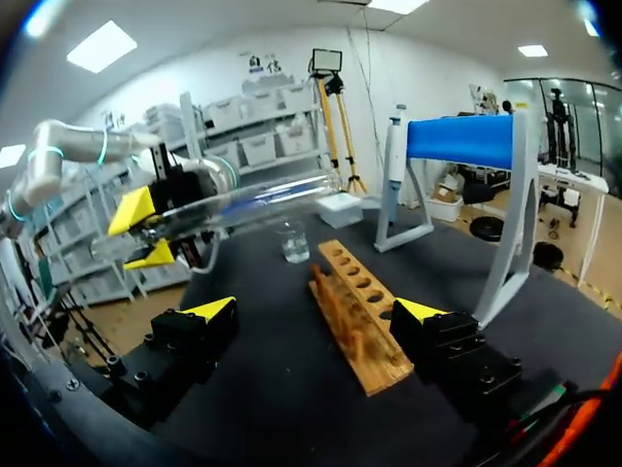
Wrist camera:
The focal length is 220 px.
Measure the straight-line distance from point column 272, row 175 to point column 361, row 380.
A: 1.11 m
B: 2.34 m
B: 2.34 m
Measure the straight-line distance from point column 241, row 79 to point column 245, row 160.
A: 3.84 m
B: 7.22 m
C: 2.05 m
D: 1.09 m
D: 1.09 m
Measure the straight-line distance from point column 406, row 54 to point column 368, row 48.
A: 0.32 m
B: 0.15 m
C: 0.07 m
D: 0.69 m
D: 0.69 m
